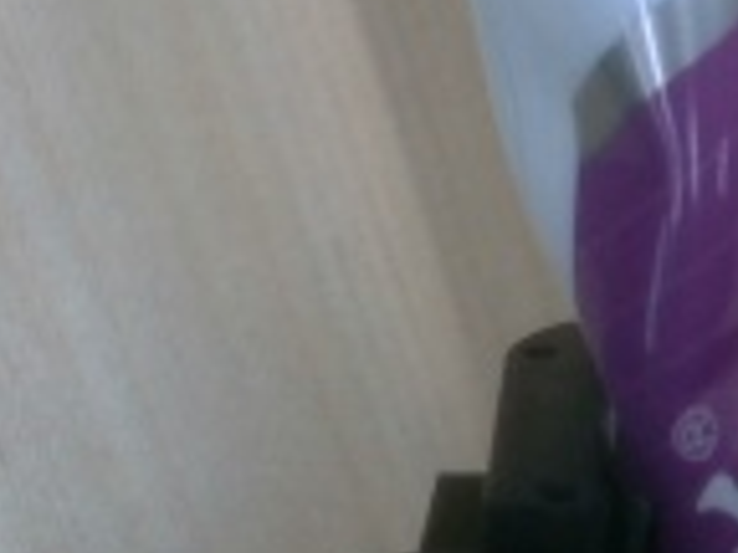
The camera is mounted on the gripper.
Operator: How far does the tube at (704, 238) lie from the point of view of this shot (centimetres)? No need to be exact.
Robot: About 7 cm from the camera.
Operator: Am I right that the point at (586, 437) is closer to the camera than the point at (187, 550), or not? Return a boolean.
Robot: True
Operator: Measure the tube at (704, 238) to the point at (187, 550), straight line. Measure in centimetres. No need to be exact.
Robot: About 10 cm, straight-line.
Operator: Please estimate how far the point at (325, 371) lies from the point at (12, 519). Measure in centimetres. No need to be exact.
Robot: The distance is about 4 cm.
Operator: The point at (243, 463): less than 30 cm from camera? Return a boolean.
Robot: True
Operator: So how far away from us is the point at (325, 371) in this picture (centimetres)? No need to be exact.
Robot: Approximately 14 cm.
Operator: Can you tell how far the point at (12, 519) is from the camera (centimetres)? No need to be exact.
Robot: About 15 cm.
